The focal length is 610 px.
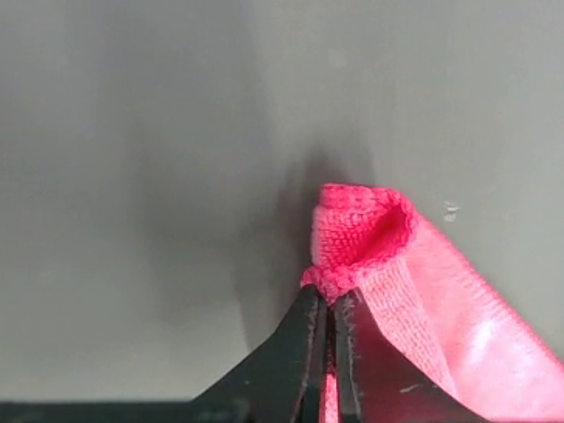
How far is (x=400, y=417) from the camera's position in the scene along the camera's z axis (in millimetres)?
72

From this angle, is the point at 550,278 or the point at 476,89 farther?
the point at 550,278

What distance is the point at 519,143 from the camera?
0.566 ft

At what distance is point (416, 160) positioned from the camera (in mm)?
159

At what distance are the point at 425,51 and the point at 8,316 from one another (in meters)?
0.11

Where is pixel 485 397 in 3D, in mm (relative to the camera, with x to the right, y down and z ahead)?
(70, 64, 201)

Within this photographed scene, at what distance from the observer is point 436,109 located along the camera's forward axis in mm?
156

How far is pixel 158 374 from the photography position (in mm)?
152

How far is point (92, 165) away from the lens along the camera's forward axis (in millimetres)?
127

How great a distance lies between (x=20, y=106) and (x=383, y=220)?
3.34 inches

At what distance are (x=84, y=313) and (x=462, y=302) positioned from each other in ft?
0.35

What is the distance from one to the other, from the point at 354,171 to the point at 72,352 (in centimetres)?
7.9

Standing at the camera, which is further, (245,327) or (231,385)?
(245,327)

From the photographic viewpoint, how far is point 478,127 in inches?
6.45

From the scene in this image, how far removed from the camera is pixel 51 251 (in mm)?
130

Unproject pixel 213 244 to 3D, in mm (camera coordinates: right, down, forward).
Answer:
(-16, 8, 145)

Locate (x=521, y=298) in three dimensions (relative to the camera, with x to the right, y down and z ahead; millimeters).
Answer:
(81, 29, 199)

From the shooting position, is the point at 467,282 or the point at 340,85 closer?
the point at 340,85

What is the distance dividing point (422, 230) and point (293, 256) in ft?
0.12

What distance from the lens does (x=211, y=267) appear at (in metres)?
0.15

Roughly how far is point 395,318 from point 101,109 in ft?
0.30

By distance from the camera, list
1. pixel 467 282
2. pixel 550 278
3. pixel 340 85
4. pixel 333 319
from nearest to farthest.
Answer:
pixel 333 319 → pixel 340 85 → pixel 467 282 → pixel 550 278

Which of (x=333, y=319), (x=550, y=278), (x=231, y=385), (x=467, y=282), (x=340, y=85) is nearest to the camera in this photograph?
(x=231, y=385)
